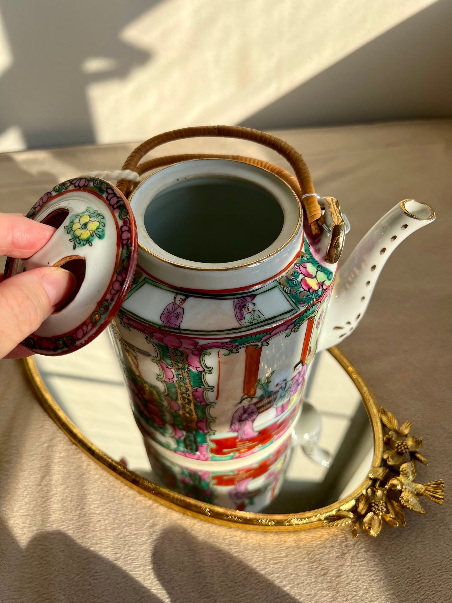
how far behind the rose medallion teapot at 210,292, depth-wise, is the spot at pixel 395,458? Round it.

Depth difference is 9 cm.

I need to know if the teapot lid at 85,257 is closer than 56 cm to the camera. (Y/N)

Y.

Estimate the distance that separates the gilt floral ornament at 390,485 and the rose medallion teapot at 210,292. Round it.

~16 cm

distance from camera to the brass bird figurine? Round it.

I'd say 38 cm.

